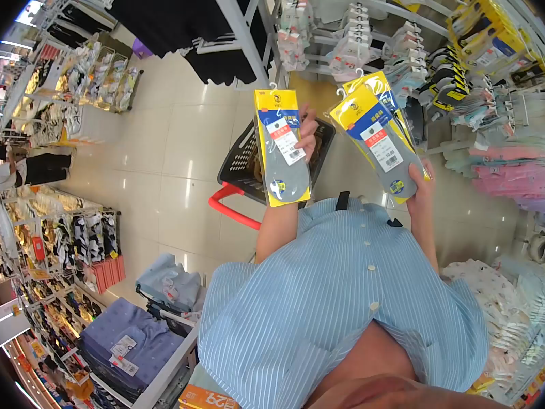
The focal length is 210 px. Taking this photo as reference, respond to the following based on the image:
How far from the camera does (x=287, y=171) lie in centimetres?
40.9

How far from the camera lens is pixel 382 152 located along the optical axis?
0.347 meters

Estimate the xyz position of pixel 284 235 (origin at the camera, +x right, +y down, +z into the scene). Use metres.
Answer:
(0.026, 0.065, 0.442)

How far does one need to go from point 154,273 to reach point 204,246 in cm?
97.6

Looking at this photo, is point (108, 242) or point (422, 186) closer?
point (422, 186)

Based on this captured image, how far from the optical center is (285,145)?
40.1 cm

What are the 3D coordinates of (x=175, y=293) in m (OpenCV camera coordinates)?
(-0.435, 0.398, 0.807)

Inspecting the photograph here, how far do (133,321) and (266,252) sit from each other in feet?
1.858

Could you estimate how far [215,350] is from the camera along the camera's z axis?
0.196 metres

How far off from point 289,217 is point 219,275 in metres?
0.187

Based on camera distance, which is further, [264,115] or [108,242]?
[108,242]

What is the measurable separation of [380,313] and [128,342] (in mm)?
702

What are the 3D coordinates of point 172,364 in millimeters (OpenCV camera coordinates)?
(-285, 445, 406)

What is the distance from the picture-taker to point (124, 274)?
1.734 metres

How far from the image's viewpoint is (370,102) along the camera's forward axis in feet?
1.068

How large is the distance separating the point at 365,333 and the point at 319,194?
1294mm

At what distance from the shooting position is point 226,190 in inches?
32.04

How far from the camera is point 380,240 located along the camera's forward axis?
34.4cm

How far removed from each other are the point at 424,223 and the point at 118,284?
8.091 feet

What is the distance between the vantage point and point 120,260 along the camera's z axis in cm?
174.8
